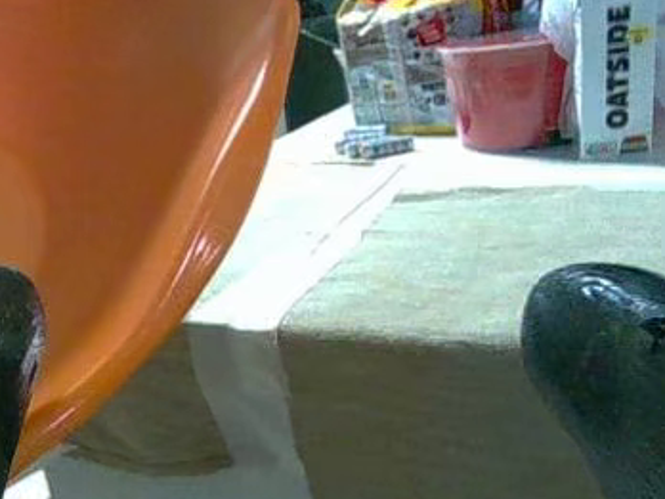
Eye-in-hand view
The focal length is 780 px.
Input: depth check: the surface at (258,301) vs the surface at (115,498), which is farther
Output: The surface at (115,498).
Input: Is it more than 61cm from the camera to the surface at (323,318)?
Output: Nope.
Input: Depth of the surface at (346,345) from the viewer?
Output: Around 32.5cm.
Input: From where this photo was taken, how far away is the surface at (570,169)?
Output: Around 54.0cm.
Input: Report the depth value at the surface at (306,301).
Output: Around 36.1cm.
